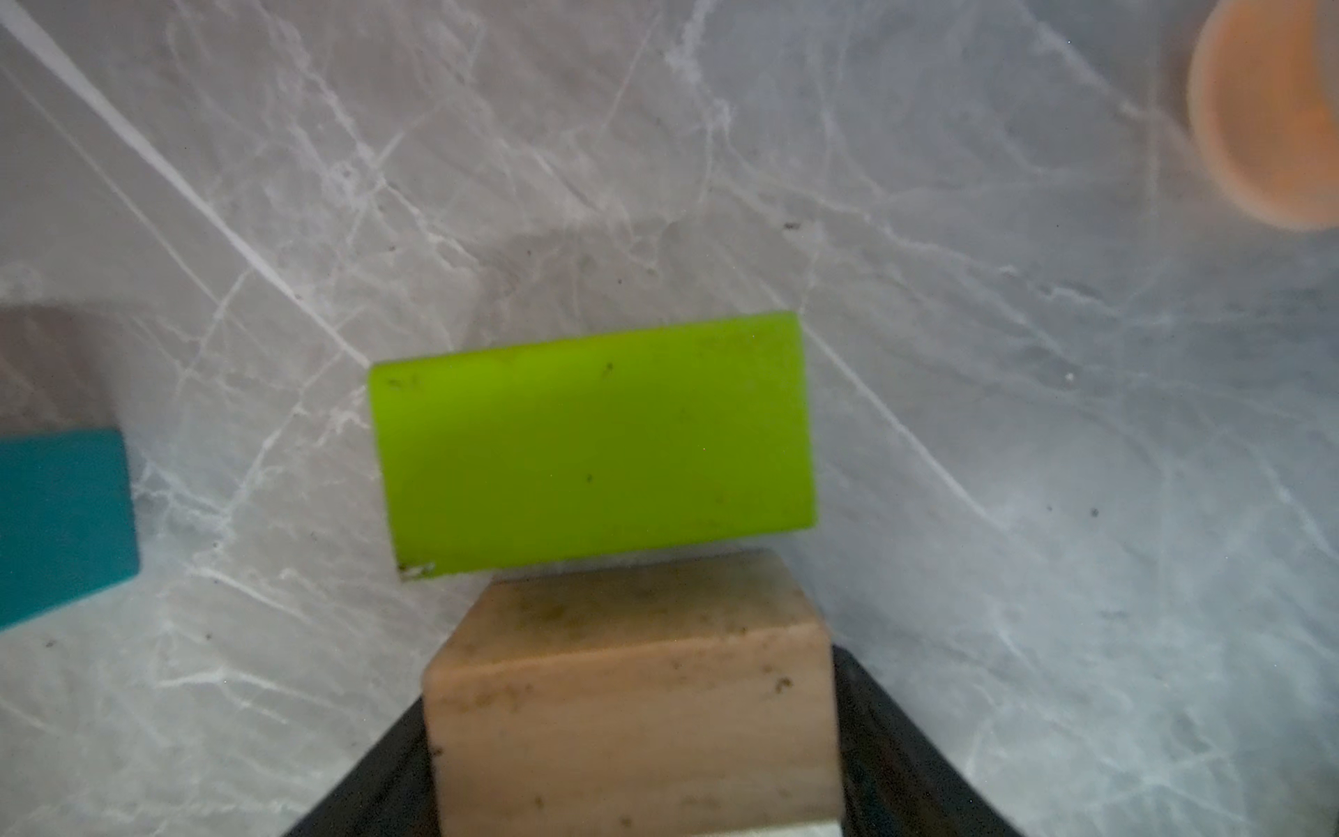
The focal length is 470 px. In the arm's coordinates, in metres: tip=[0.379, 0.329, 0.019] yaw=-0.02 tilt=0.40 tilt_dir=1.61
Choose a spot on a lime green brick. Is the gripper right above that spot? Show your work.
Lime green brick: pixel (590, 441)
Where the gripper would land: (649, 674)
Error right in the image: about -0.007 m
Error up in the image: about 0.048 m
Image right, in the arm's axes = (cos(yaw), sin(yaw)) = (cos(-0.02), sin(-0.02)) = (1.000, -0.020)
Image up, in the arm's axes = (-sin(yaw), cos(yaw)) = (0.020, 1.000)
Move = error right * image right + error up * image up = -0.007 * (1.000, -0.020) + 0.048 * (0.020, 1.000) = (-0.006, 0.048) m
New position = tip + move = (0.379, 0.329) + (-0.006, 0.048) = (0.373, 0.377) m
Distance to move = sqrt((-0.006)^2 + 0.048^2) = 0.048 m
Lined up (within 0.02 m)? 0.048 >= 0.02, so no
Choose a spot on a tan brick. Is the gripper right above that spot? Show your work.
Tan brick: pixel (637, 747)
Where the gripper would land: (649, 674)
Error right in the image: about 0.000 m
Error up in the image: about 0.008 m (measured in the arm's xy plane; from this camera angle, the point appears below the landing spot)
Image right, in the arm's axes = (cos(yaw), sin(yaw)) = (cos(-0.02), sin(-0.02)) = (1.000, -0.020)
Image up, in the arm's axes = (-sin(yaw), cos(yaw)) = (0.020, 1.000)
Move = error right * image right + error up * image up = 0.000 * (1.000, -0.020) + 0.008 * (0.020, 1.000) = (0.000, 0.008) m
New position = tip + move = (0.379, 0.329) + (0.000, 0.008) = (0.379, 0.337) m
Distance to move = sqrt(0.000^2 + 0.008^2) = 0.008 m
Lined up (within 0.02 m)? 0.008 < 0.02, so yes
